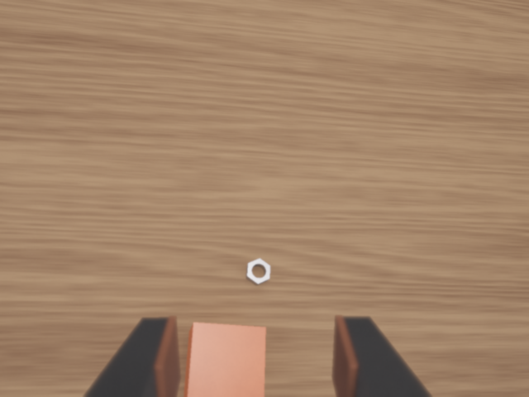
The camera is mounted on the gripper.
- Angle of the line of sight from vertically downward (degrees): 25 deg
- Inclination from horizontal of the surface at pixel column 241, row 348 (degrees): 0 deg
